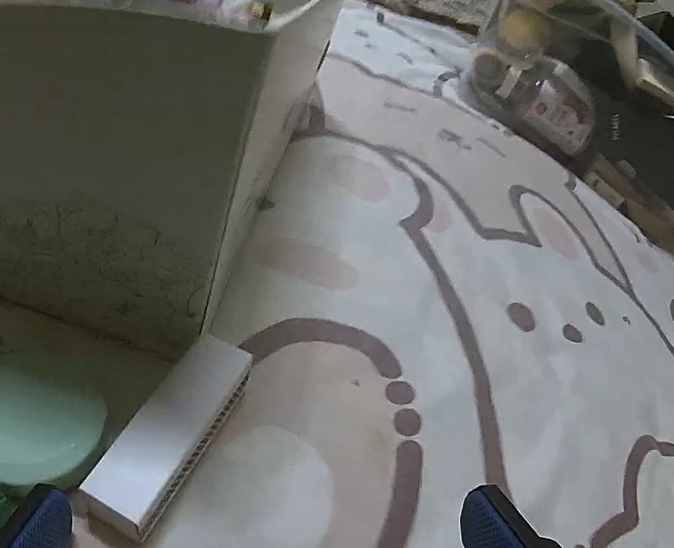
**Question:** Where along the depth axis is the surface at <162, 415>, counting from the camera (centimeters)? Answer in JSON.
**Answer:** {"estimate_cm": 11.6}

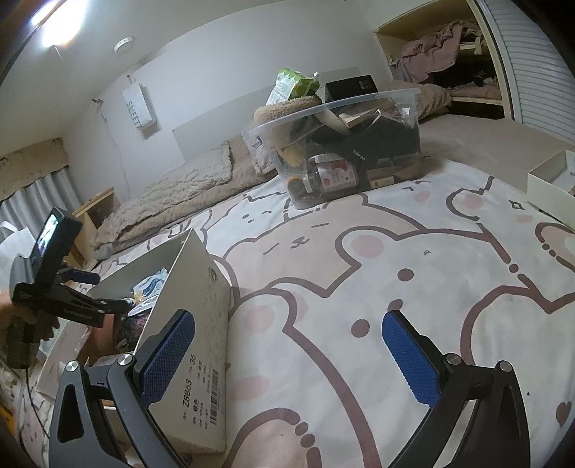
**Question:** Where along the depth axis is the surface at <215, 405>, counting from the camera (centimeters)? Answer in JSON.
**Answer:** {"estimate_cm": 16.3}

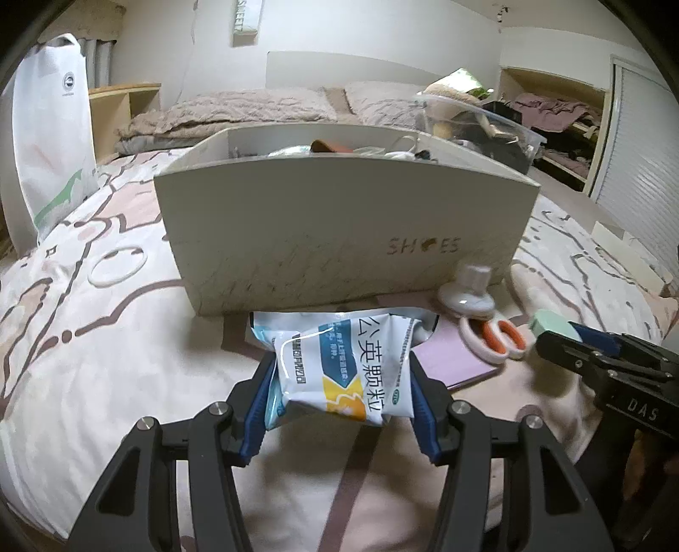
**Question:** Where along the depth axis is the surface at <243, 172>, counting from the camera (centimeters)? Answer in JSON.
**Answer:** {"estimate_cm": 12.8}

